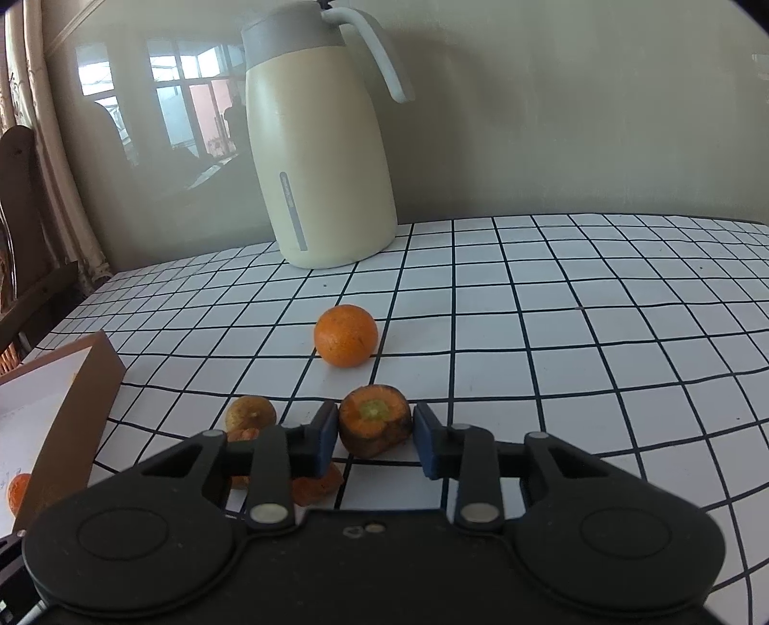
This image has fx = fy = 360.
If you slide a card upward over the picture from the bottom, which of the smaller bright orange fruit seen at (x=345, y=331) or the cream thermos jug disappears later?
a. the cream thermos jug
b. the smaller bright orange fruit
a
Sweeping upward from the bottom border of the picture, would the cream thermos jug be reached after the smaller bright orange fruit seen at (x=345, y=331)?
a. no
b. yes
b
